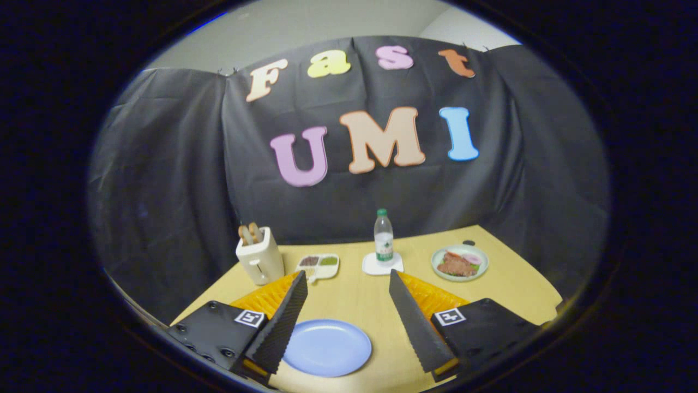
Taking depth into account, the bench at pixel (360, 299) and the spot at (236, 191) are eighty-seven centimetres apart.
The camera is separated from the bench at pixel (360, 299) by forty-three centimetres.
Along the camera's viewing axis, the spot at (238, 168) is eighty centimetres out.
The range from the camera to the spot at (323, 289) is forty-nine centimetres.
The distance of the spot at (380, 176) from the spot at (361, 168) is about nine centimetres.
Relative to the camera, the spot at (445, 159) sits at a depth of seventy centimetres.
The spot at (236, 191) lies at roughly eighty-four centimetres from the camera.
